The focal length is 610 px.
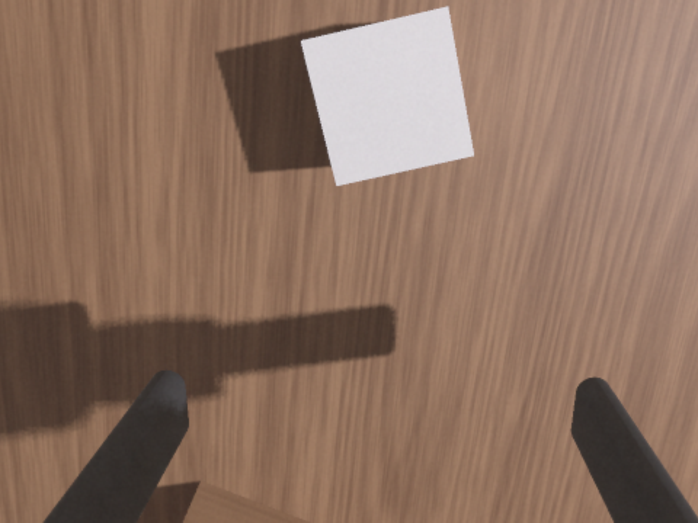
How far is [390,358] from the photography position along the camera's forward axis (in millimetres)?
195

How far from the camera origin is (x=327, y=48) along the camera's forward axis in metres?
0.136

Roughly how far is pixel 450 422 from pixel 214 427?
78mm

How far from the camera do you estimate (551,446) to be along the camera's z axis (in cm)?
20.2

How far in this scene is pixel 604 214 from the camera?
17.8 centimetres

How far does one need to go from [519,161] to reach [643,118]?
3.7cm

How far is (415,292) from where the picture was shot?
18.8 centimetres

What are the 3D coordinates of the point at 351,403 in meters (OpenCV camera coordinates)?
(0.001, 0.047, 0.200)

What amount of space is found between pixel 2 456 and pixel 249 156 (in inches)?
5.29

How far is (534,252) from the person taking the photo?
18.2cm

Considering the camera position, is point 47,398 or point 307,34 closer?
point 307,34

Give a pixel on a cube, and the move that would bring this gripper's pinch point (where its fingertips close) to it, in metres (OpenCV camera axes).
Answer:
(390, 96), offset (0.002, -0.070, 0.001)

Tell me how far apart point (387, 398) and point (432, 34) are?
116 mm

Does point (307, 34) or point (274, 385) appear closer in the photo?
point (307, 34)

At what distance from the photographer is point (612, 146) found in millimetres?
172

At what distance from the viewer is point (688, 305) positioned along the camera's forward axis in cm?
18.5

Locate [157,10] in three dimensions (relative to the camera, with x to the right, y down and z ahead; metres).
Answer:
(-0.051, -0.068, 0.167)
